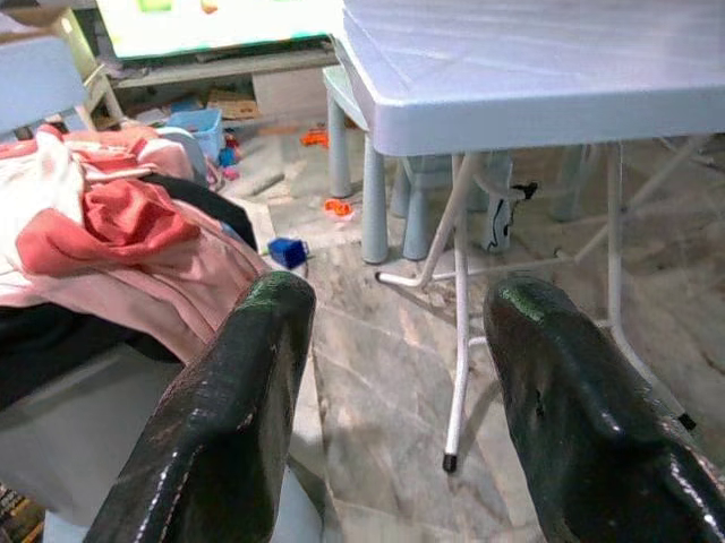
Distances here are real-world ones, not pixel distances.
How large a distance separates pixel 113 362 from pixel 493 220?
3.933ft

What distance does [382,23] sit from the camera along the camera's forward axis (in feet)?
2.130

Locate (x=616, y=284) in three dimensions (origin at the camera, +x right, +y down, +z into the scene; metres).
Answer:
(0.544, 0.032, 0.987)

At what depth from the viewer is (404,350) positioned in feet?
3.843

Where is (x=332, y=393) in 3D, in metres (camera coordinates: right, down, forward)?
(-0.079, 0.291, 1.079)

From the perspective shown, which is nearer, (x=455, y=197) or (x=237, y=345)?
(x=237, y=345)

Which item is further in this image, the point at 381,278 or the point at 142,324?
the point at 381,278

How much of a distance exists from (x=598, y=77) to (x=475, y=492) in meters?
0.783

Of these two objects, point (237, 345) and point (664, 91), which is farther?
point (664, 91)

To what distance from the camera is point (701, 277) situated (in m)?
1.330

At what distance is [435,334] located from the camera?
1.206 meters

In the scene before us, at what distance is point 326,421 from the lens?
1.022 metres

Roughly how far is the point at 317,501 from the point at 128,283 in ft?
2.273

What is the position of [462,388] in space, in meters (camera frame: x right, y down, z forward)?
(0.204, 0.251, 0.963)

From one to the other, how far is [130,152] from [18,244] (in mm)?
245

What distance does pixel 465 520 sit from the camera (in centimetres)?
85.3

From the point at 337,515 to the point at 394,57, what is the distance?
0.797 metres

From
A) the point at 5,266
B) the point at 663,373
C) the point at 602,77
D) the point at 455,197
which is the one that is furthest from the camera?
the point at 663,373

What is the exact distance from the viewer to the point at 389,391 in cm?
107.7

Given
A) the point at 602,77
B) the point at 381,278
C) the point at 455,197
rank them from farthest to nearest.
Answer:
the point at 381,278
the point at 455,197
the point at 602,77

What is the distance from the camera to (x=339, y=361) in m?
1.150

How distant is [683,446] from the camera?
2.28 inches

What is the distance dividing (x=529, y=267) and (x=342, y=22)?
2.816 feet
